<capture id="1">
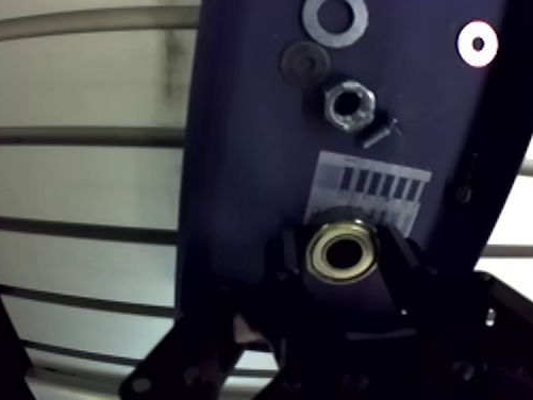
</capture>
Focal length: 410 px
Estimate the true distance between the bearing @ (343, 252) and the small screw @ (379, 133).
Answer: Approximately 2.2 in
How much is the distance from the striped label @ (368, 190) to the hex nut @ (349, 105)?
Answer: Approximately 1.6 in
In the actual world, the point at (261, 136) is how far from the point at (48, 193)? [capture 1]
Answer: Approximately 4.2 in
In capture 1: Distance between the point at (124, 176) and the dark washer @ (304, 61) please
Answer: Approximately 3.6 in
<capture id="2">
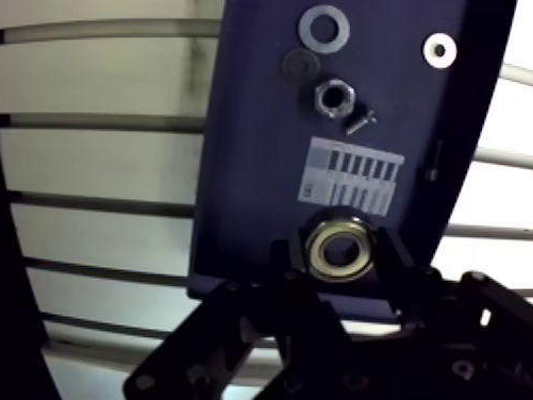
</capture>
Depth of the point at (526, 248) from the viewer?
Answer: Approximately 9.3 in
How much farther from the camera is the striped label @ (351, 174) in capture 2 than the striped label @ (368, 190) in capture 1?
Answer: 1.5 in
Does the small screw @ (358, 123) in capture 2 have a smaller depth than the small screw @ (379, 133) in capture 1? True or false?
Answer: False
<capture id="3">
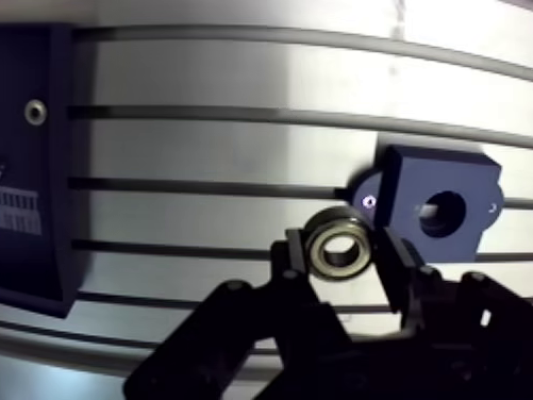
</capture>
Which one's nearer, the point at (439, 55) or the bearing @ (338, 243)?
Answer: The bearing @ (338, 243)
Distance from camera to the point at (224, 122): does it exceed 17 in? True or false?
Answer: False
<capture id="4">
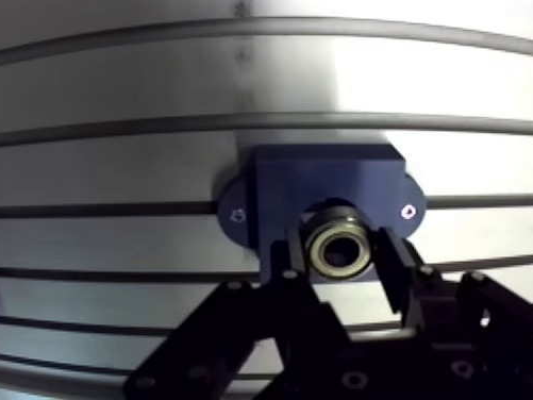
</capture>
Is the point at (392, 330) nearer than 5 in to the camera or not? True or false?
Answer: False
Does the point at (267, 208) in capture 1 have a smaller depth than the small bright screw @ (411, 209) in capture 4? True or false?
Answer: True
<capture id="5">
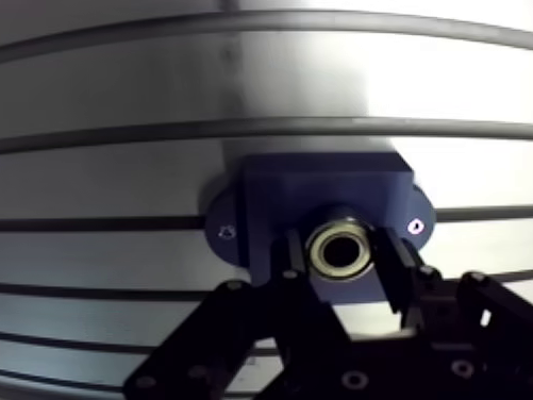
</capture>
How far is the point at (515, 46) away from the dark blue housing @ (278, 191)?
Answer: Approximately 5.6 in
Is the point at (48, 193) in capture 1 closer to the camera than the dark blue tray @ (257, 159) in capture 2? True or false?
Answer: True
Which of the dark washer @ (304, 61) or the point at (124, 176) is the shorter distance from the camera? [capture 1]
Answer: The dark washer @ (304, 61)
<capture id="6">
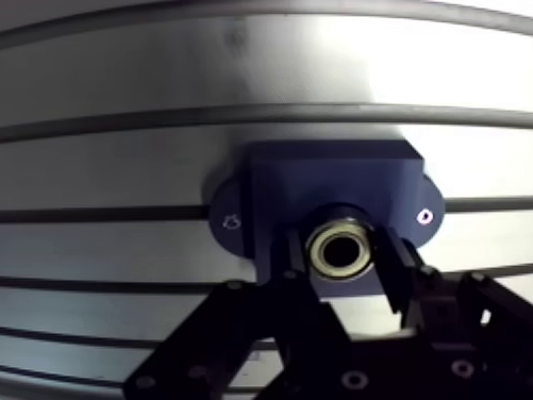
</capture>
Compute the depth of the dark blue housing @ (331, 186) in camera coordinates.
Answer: Approximately 6.7 in
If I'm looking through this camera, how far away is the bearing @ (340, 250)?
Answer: Approximately 6.9 in
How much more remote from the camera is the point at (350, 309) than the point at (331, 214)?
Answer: Approximately 2.6 in
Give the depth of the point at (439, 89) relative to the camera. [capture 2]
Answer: Approximately 7.4 in
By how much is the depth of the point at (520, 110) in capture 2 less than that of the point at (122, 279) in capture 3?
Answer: 3.9 in
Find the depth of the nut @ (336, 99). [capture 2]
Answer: Approximately 7.3 in
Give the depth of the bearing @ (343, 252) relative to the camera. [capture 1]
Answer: Approximately 6.9 in
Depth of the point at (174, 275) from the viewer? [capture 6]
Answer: Approximately 8.8 in
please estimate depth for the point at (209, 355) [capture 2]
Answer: Approximately 4.1 in
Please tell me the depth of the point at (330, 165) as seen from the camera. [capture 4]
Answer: Approximately 7.8 in
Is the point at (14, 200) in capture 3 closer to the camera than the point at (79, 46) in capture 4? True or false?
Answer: False
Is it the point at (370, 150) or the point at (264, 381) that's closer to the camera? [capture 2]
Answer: The point at (370, 150)
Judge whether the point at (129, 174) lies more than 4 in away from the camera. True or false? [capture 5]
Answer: True
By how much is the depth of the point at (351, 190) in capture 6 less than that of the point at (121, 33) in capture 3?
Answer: 2.1 in
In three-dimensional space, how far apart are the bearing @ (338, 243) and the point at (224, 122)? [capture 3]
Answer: Approximately 4.3 in
